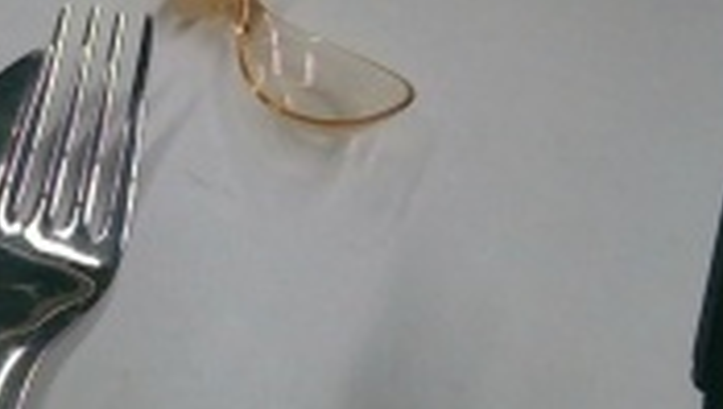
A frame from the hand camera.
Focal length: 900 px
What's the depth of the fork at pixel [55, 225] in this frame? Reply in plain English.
The fork at pixel [55, 225] lies at roughly 0.150 meters from the camera.
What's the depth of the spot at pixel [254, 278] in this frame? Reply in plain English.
The spot at pixel [254, 278] lies at roughly 0.157 meters from the camera.
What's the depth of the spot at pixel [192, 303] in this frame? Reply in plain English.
The spot at pixel [192, 303] lies at roughly 0.150 meters from the camera.
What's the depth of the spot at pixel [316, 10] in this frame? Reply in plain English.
The spot at pixel [316, 10] lies at roughly 0.205 meters from the camera.
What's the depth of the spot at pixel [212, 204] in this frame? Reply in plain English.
The spot at pixel [212, 204] lies at roughly 0.164 meters from the camera.
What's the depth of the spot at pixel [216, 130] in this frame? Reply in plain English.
The spot at pixel [216, 130] lies at roughly 0.175 meters from the camera.
